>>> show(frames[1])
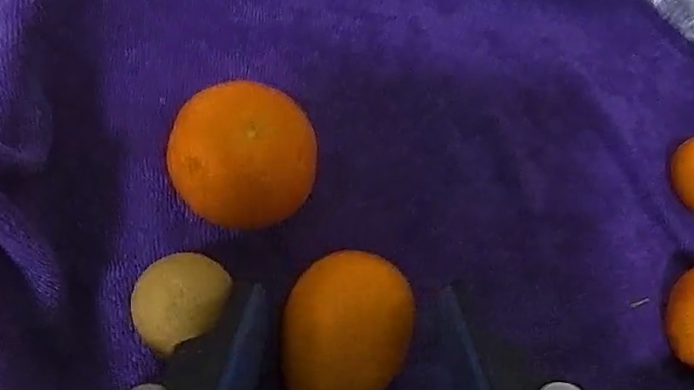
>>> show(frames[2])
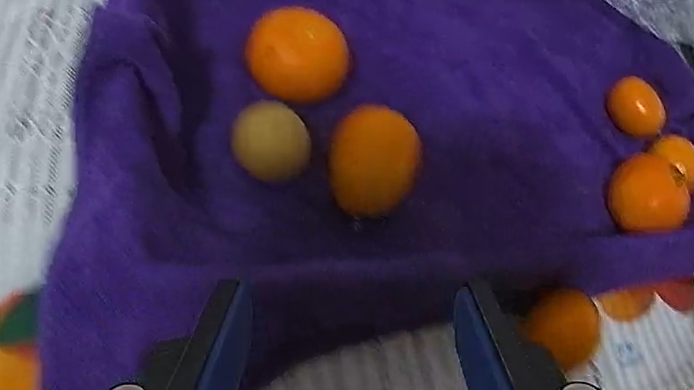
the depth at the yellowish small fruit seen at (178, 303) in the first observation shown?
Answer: About 113 mm
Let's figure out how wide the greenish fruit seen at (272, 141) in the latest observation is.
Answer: About 27 mm
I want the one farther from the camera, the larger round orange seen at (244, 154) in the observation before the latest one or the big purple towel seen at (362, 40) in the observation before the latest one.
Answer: The big purple towel
